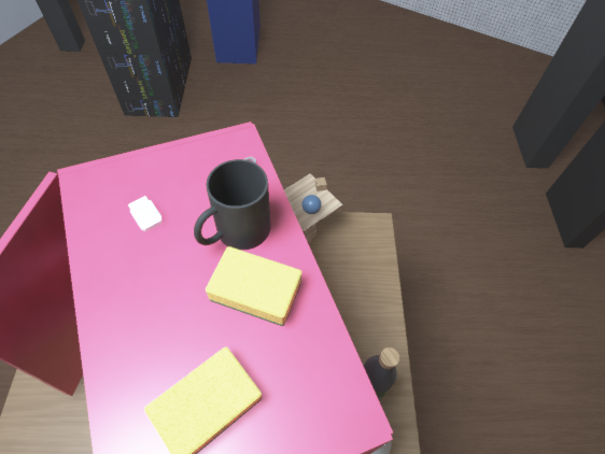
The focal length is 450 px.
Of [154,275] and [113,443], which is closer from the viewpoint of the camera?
[113,443]

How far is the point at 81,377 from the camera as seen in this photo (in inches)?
35.46

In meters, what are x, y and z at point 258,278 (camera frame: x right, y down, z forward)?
(-0.055, 0.065, 0.570)

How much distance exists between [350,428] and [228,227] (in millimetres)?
282

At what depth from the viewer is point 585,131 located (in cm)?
234.1

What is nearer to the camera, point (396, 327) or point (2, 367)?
point (396, 327)

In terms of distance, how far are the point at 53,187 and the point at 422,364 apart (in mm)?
1404

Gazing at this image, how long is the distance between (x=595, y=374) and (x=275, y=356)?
1633mm

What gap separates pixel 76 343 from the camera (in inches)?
33.74

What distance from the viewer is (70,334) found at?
828mm

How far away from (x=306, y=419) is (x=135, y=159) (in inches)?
18.30

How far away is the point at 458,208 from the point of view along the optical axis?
205.4 centimetres

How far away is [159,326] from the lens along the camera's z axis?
1.862 feet

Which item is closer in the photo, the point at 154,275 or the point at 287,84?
the point at 154,275

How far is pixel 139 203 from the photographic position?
0.655m

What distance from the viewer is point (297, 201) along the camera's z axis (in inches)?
39.70

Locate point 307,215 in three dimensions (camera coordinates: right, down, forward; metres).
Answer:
(0.011, -0.025, 0.989)

